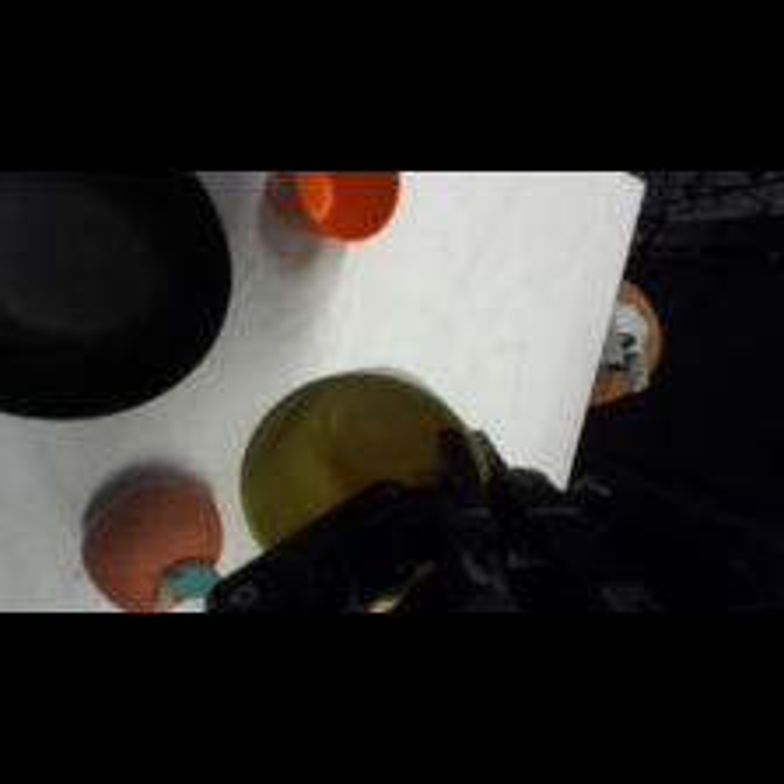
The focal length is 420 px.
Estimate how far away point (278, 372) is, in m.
0.37
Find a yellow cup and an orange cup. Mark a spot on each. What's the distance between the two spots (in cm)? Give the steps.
Yellow cup: at (285, 474), depth ≈ 16.7 cm
Orange cup: at (337, 204), depth ≈ 34.8 cm
Gap in the image plane ≈ 18.9 cm
Depth gap = 34.8 - 16.7 = 18.1 cm
Distance = √(gap in the image plane² + depth gap²) = √(18.9² + 18.1²) = 26.2 cm
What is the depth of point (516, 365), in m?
0.53
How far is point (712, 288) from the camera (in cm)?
165.5
